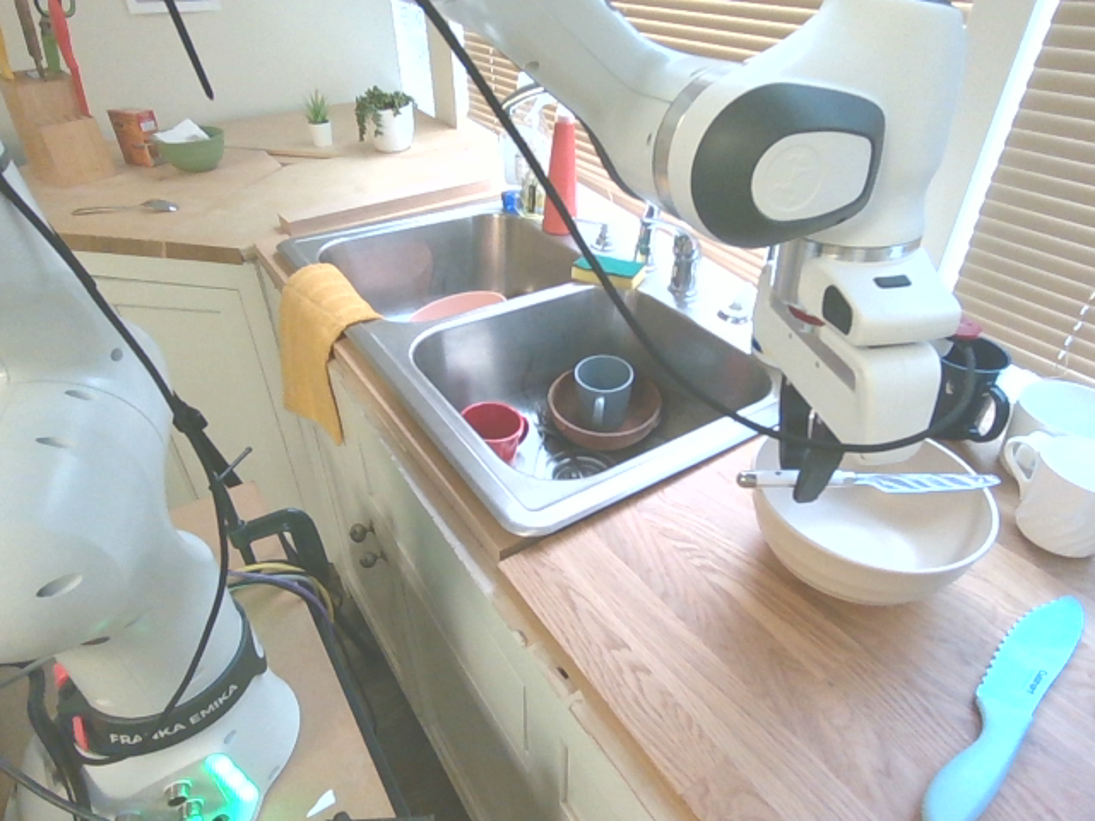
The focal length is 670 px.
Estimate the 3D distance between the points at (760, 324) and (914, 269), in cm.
16.2
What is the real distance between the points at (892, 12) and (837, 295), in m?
0.146
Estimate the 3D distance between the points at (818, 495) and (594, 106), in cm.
33.1
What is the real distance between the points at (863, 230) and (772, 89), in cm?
11.2
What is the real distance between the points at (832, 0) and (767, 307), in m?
0.230
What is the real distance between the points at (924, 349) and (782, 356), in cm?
13.4
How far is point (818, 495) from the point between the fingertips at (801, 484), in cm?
3.0
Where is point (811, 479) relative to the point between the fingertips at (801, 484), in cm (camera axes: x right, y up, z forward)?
-0.9, 0.9, -4.4
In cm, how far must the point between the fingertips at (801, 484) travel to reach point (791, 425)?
5.2
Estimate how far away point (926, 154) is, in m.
0.375
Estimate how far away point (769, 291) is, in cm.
53.6
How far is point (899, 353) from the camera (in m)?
0.391
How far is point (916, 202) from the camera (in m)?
0.395
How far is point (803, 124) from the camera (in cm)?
33.0
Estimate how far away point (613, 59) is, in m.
0.412
